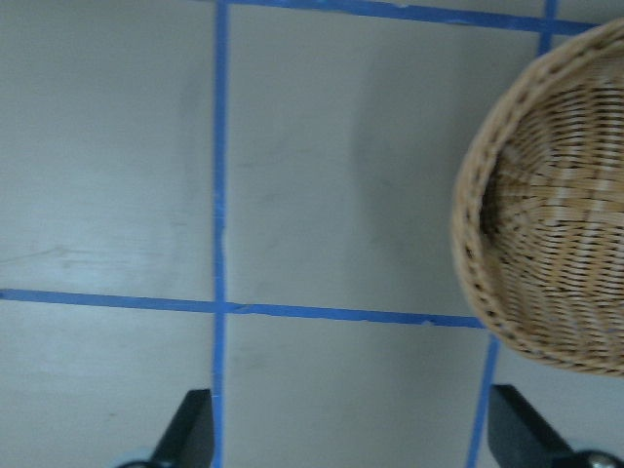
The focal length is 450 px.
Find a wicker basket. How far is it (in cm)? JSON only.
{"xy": [538, 214], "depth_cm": 35.3}
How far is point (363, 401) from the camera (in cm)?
40.4
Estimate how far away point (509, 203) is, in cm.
35.3
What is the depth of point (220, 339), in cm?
38.3
